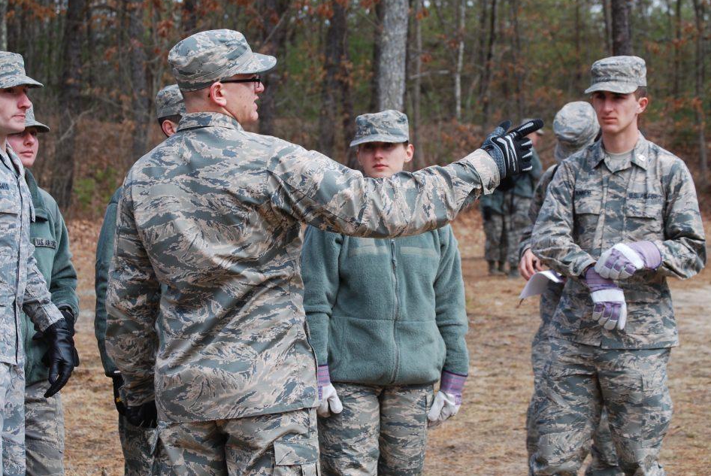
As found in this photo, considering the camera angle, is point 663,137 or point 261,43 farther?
point 663,137

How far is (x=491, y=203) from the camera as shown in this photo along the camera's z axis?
14492 millimetres

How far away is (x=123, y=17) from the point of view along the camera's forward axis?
26475 millimetres

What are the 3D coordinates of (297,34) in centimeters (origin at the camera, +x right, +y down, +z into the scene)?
(-201, -700, 3230)

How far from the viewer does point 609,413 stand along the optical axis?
4714mm

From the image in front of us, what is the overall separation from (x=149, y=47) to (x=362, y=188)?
17.6 metres

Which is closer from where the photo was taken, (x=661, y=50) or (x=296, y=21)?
(x=296, y=21)

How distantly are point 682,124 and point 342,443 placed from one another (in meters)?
27.3

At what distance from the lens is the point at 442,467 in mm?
6471

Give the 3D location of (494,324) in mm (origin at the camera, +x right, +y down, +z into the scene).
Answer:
(1715, 1065, 11567)

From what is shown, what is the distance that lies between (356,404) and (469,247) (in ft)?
49.7

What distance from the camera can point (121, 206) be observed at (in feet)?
10.7

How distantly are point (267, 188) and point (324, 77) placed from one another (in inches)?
951

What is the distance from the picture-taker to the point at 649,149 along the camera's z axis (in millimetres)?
4834

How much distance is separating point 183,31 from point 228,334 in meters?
17.0

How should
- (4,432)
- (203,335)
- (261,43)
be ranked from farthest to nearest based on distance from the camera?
1. (261,43)
2. (4,432)
3. (203,335)

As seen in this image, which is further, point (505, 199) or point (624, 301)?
point (505, 199)

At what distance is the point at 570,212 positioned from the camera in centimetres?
487

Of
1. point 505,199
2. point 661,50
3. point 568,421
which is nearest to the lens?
point 568,421

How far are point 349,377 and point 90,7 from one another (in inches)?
933

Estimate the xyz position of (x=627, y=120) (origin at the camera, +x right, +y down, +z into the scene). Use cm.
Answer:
(137, -59, 478)

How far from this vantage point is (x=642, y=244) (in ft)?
14.6

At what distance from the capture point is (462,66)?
1332 inches
